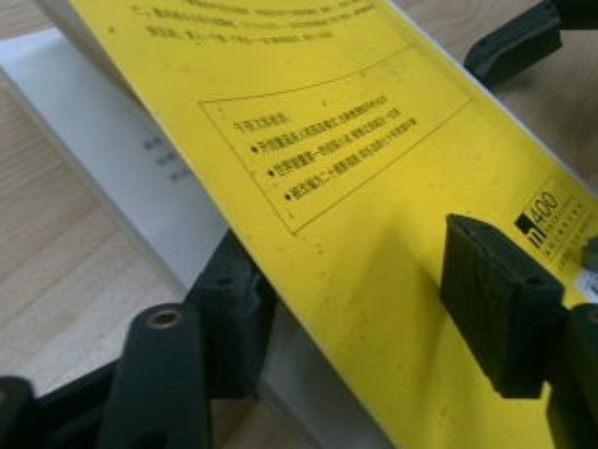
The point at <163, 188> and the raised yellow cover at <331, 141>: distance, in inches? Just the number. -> 2.2
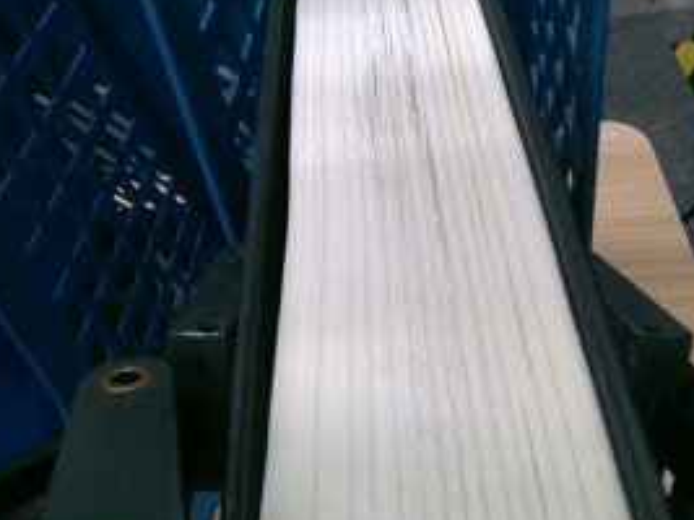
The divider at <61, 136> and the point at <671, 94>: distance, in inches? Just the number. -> 50.1
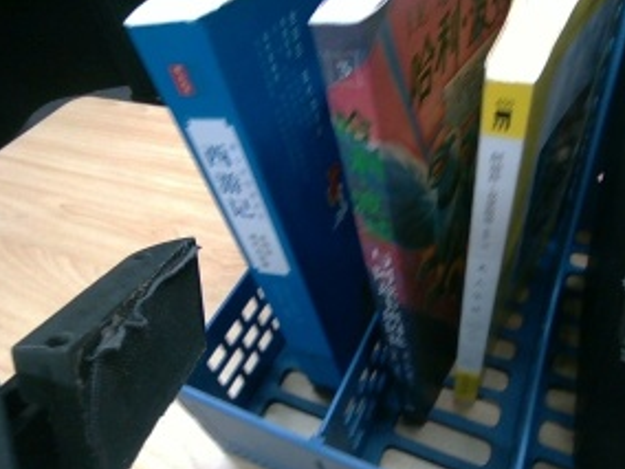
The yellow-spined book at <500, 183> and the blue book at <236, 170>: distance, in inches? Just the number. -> 3.8
